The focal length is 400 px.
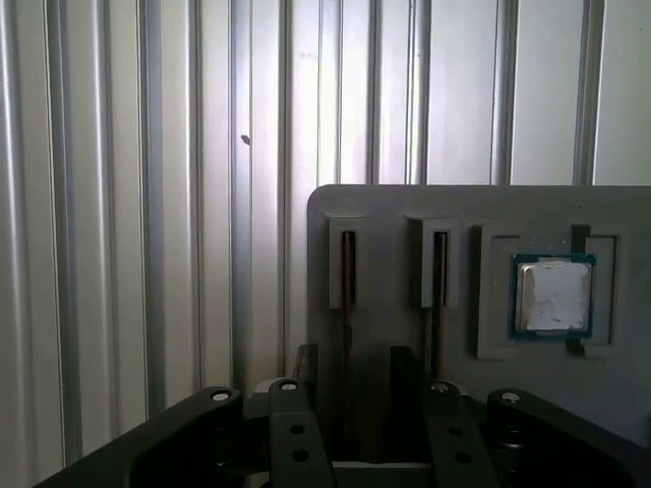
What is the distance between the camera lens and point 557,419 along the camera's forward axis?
0.096 metres

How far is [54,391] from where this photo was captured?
0.618 feet

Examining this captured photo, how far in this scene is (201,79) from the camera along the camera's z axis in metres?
0.178

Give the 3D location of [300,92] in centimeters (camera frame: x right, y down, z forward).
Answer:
(-1.2, -7.0, 18.0)

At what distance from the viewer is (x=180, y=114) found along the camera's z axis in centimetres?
17.9

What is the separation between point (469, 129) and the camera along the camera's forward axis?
7.19 inches

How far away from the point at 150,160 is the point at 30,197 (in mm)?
57

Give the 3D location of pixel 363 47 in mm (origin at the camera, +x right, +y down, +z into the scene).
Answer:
(17, -90, 179)

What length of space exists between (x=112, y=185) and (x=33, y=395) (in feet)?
0.352

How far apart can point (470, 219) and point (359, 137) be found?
0.200 ft

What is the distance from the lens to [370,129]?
0.182 metres

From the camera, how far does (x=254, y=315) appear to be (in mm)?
188

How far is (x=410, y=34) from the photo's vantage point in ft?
0.586

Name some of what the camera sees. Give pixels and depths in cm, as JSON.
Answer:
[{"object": "grey holder", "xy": [387, 214], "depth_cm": 17.5}, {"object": "ram", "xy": [348, 268], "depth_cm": 16.1}]

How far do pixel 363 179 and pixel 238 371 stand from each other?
107 mm
